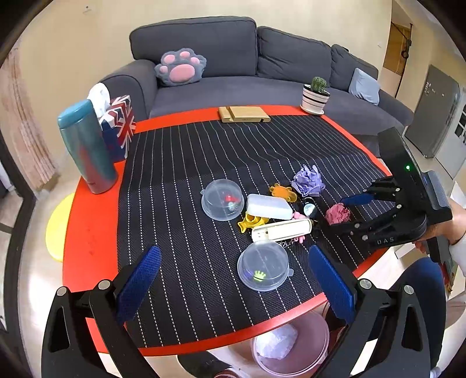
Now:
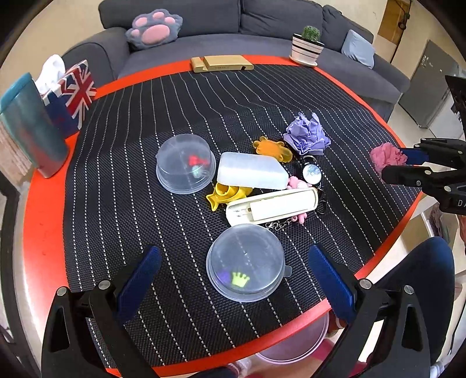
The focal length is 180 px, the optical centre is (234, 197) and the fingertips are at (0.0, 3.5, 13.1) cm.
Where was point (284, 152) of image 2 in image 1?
[291, 195]
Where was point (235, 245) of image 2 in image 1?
[257, 254]
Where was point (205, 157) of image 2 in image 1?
[237, 196]
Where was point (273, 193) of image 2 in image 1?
[282, 222]
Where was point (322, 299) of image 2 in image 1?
[316, 294]
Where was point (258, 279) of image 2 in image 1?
[270, 276]
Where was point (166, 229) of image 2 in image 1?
[209, 244]
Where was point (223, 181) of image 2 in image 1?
[251, 213]
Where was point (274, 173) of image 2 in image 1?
[283, 209]
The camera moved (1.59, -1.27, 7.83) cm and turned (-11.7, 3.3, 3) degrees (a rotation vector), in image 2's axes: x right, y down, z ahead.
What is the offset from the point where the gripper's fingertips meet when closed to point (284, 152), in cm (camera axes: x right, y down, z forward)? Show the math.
Same point in image 1: (291, 195)
Lens distortion: small
With the camera's turn undone = (291, 195) rotated by (11.7, -3.3, -3) degrees = (280, 155)
Parallax in x = 280 - 284 = -4 px, too small to triangulate
Estimated depth ~ 18.2 cm
Right of the camera ~ 5.3 cm
Down from the camera ~ -4.8 cm
From the fingertips = (right, down, depth) - fingertips = (5.3, -4.8, 18.2) - (0.0, 3.5, 13.1) = (5.3, -8.3, 5.1) cm
Between the fingers? no
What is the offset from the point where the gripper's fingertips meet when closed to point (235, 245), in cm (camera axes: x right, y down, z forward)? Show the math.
Same point in image 1: (257, 254)
Lens distortion: too large to triangulate
Estimated depth ~ 12.1 cm
Right of the camera ~ 0.0 cm
Down from the camera ~ 3.4 cm
From the fingertips = (right, down, depth) - fingertips = (0.0, 3.4, 12.1) - (0.0, 3.5, 13.1) = (0.0, -0.1, -1.0) cm
Between the fingers? yes
